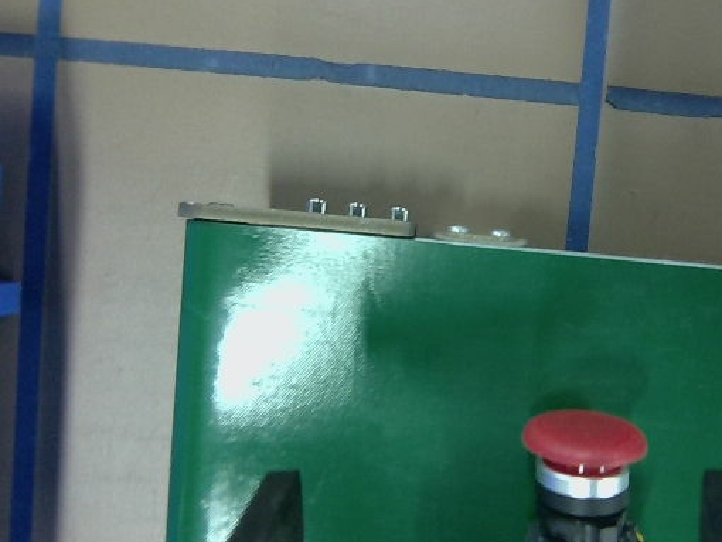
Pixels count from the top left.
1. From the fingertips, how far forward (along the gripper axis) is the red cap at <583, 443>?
5.5 cm
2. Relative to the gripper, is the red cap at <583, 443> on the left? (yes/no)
no
